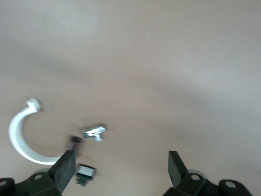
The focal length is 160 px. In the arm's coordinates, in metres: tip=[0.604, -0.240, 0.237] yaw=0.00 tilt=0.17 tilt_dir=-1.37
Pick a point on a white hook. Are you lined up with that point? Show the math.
White hook: at (20, 137)
Spot straight below the gripper: (123, 99)
Error right in the picture ~ -0.280 m
Error up in the picture ~ -0.094 m
Picture right, in the arm's axes = (cos(yaw), sin(yaw)) = (cos(0.00), sin(0.00)) = (1.000, 0.000)
Picture up, in the arm's axes = (-sin(yaw), cos(yaw)) = (0.000, 1.000)
Move = error right * picture right + error up * picture up = -0.280 * (1.000, 0.000) + (-0.094) * (0.000, 1.000) = (-0.280, -0.094) m
Goal = tip + move = (0.604, -0.240) + (-0.280, -0.094) = (0.324, -0.334) m
Distance to move = sqrt((-0.280)**2 + (-0.094)**2) = 0.295 m
Lined up (within 0.02 m)? 0.295 >= 0.02, so no
